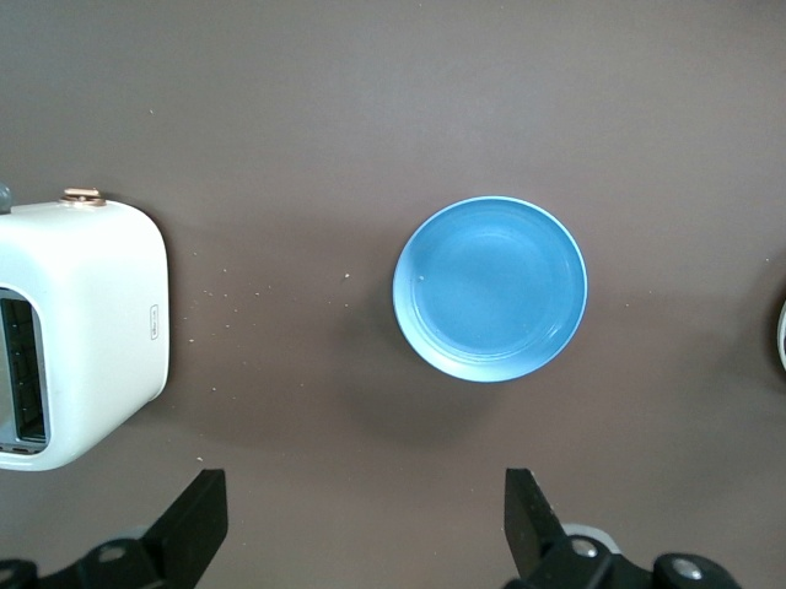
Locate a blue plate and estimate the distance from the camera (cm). 491,288, 50.9 cm
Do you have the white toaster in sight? Yes
